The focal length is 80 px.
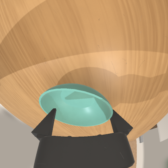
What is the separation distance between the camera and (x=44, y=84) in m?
0.140

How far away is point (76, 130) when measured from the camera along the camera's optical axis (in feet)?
1.086

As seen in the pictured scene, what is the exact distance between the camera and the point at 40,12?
0.191ft

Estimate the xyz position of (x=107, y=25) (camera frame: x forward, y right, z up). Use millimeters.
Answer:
(69, 27, 61)

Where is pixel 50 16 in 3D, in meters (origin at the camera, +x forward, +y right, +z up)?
(0.063, -0.035, 0.076)

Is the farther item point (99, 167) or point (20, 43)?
point (20, 43)

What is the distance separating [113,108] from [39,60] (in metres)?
0.172

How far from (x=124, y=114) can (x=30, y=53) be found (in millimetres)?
243

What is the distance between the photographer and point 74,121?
17.1cm

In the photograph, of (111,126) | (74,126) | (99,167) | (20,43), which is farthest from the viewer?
(74,126)

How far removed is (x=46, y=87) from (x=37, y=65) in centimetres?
5.1

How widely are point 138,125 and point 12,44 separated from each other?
0.446 metres

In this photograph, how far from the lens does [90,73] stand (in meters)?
0.114

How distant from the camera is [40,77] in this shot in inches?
5.07

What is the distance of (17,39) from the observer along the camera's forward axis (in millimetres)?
80

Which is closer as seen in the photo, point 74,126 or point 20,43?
point 20,43

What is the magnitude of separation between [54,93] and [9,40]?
4.98 inches

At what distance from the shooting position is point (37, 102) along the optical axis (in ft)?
0.633

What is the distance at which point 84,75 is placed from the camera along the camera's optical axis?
0.386 ft

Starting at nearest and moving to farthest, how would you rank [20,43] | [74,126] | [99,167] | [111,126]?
[99,167] → [20,43] → [111,126] → [74,126]

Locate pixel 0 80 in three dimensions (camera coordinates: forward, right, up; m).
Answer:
(0.154, -0.249, 0.010)

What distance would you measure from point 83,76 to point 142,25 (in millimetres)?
107
